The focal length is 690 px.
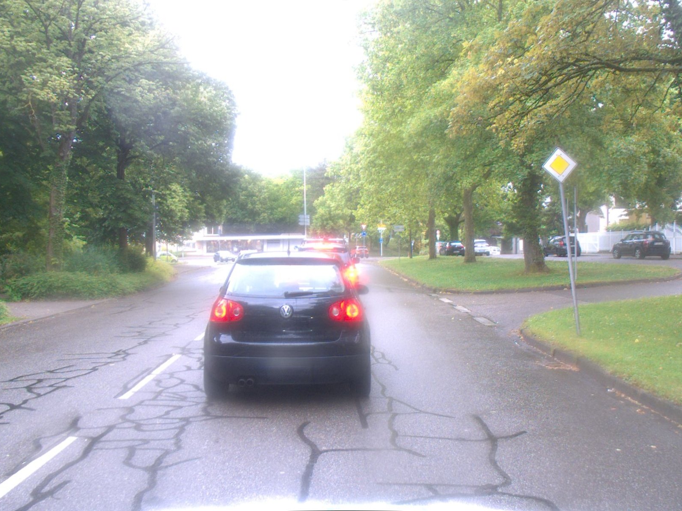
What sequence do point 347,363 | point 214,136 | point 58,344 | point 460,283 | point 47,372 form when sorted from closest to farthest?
point 347,363
point 47,372
point 58,344
point 460,283
point 214,136

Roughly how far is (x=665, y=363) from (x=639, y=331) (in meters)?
3.04

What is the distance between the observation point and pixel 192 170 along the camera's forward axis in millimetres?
35163

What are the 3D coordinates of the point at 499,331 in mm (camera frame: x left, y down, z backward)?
(-3022, 1381, -13100)

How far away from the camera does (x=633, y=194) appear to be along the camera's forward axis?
74.0ft

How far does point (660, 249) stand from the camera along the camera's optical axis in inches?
1547

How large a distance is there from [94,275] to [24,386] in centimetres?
1731

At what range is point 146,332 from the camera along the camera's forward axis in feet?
42.0

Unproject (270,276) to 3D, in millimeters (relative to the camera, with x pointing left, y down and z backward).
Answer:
(760, 218, -7399)

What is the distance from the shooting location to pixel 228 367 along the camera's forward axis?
6597 millimetres

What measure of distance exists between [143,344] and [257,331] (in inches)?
211

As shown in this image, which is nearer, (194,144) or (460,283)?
(460,283)

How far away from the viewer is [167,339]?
11784 mm

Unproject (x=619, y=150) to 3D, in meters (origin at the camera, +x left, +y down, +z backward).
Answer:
(-8.72, -3.15, -21.54)

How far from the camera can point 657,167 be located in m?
23.7

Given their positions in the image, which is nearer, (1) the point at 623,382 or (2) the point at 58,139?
(1) the point at 623,382

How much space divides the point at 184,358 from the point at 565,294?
43.3ft

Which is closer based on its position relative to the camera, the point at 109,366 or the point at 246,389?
the point at 246,389

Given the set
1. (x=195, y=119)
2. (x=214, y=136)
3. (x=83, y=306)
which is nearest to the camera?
(x=83, y=306)

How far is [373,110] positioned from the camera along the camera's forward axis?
38.3m

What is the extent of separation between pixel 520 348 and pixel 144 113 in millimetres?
21025

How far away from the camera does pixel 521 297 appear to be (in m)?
19.5

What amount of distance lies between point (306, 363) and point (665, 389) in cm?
371
